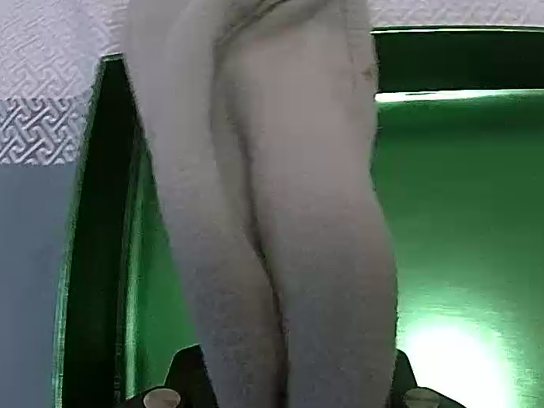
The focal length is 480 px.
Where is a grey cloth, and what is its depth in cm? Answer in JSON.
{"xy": [249, 42], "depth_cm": 9.7}
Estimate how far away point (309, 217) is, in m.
0.080
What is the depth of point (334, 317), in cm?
7.6
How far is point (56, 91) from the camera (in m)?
0.164
